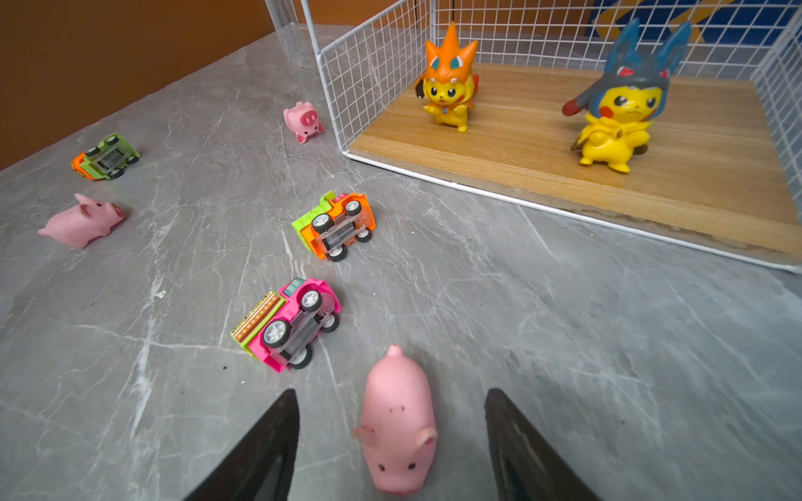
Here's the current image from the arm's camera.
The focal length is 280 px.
To point the jaws dead-on at the green car at (x=104, y=160), how much should they move horizontally and vertically in the gripper's frame?
1: 11.9in right; 1.0in up
2: 11.9in left; 1.0in down
3: 11.9in left; 1.0in up
4: 11.9in right; 1.0in down
Answer: 3: 11.9in left; 1.0in up
in gripper frame, up/down to the pink pig at (x=397, y=433)?
Answer: 0.8in down.
What's the z-distance of the green car at (x=104, y=160) from the camera?
1: 11.8in
2: 24.7in
Answer: 1: 11.8in
Check: the pink car at (x=302, y=315) lies to the left of the end effector?
1: Yes
2: No
Answer: 1: Yes
How much further along its pointing direction must the tool tip go to reach the level of the pink car at (x=302, y=315)?
1: 2.1in
2: 0.9in
3: 9.9in
4: 4.5in
Answer: 1: 2.1in
